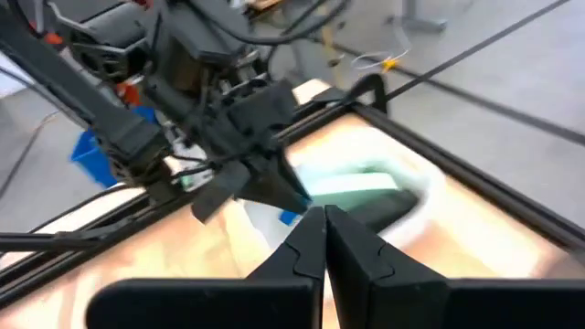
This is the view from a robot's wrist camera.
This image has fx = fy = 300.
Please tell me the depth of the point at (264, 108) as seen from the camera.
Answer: It's roughly 0.27 m from the lens.
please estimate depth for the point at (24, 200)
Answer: I'd estimate 2.36 m.
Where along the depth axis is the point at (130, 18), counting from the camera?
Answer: The camera is 0.27 m from the point at (130, 18).
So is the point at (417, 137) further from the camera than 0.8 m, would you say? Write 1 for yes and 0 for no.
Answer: 0
